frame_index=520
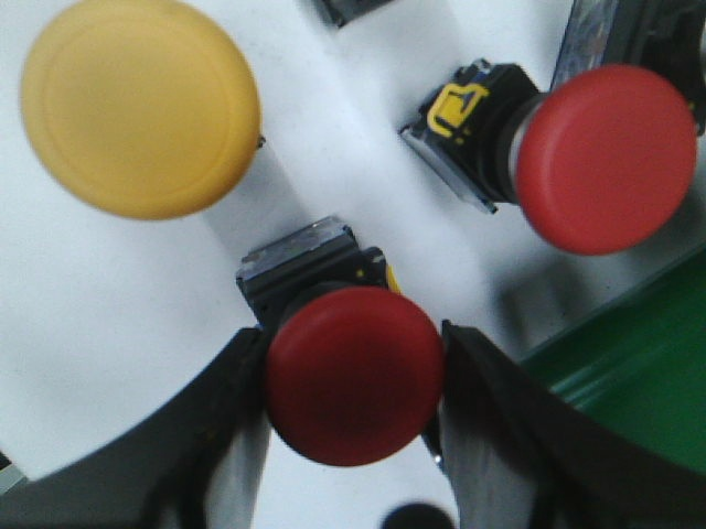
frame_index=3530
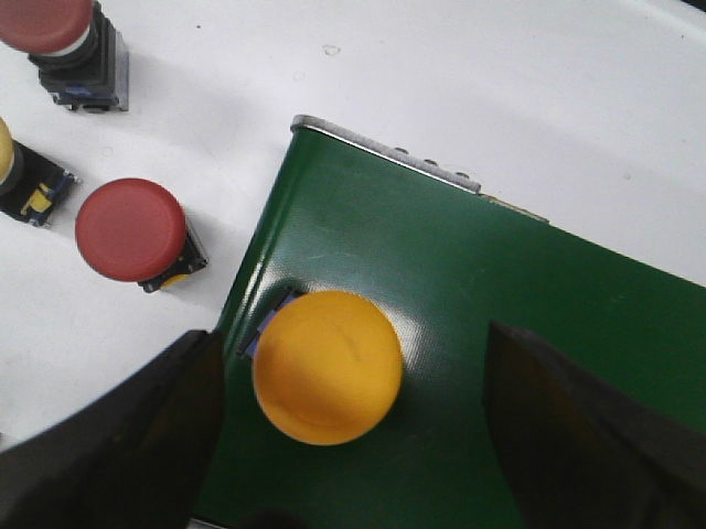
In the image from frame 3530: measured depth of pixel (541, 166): 304 millimetres.
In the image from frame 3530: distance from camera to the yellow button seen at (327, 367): 130 millimetres.
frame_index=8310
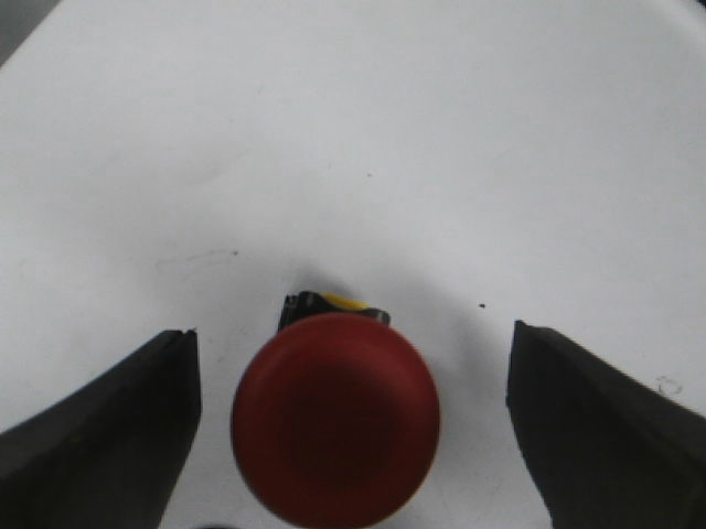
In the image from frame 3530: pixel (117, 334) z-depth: 265 millimetres.
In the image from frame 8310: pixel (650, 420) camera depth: 75 millimetres.
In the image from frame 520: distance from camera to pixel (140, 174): 91 millimetres.
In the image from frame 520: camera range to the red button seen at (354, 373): 108 millimetres.
